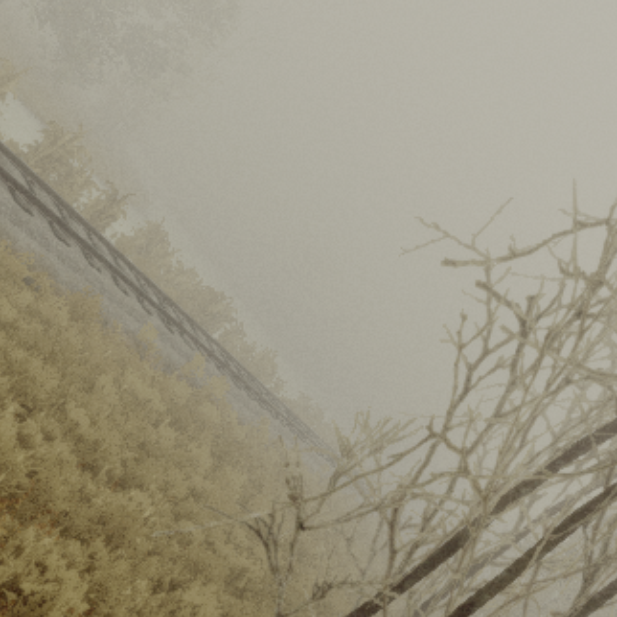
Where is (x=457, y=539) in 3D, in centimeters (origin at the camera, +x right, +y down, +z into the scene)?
(139, 218, 548)

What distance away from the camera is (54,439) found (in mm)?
7199

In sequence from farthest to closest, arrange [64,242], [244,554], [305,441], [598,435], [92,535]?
[305,441]
[64,242]
[244,554]
[92,535]
[598,435]

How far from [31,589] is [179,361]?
32.9 feet

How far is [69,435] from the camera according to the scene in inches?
290

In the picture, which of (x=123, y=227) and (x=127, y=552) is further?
(x=123, y=227)

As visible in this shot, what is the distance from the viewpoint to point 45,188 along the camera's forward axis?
13.4 metres

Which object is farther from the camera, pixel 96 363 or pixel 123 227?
pixel 123 227

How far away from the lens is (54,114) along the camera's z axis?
90.0ft

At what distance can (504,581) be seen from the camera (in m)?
4.26

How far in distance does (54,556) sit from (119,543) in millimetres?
1972

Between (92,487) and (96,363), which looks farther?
(96,363)

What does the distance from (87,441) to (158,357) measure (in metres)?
5.62

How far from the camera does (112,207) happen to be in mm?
18041

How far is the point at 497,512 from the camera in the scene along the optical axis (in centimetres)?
548

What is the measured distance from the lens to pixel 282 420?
22043 millimetres

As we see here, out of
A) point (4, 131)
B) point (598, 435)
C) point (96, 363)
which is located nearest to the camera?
point (598, 435)

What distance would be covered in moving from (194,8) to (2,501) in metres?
30.7

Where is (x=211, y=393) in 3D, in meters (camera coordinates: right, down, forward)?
(-2.50, 2.30, 15.58)

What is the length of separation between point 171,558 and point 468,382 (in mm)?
4731

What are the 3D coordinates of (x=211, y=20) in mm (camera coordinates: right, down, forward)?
(-4636, -13238, 31621)
